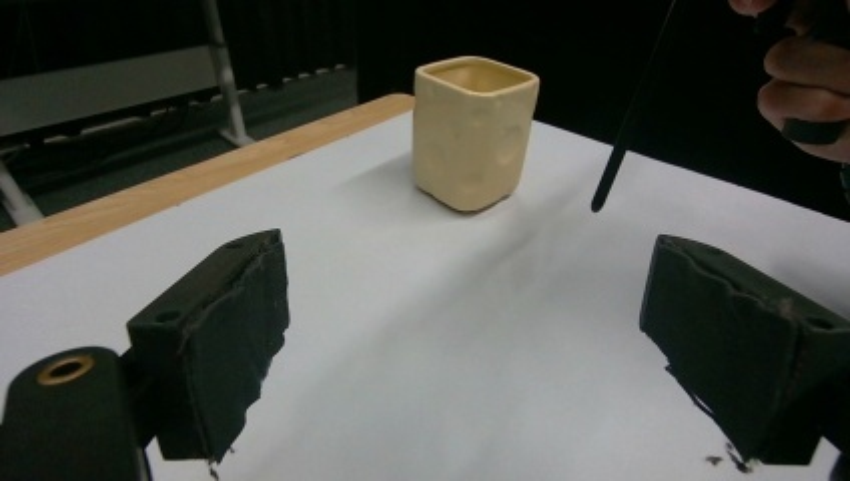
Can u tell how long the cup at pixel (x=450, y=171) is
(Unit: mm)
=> Around 142 millimetres, longest side.
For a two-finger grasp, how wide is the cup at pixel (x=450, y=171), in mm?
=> Something like 98 millimetres.
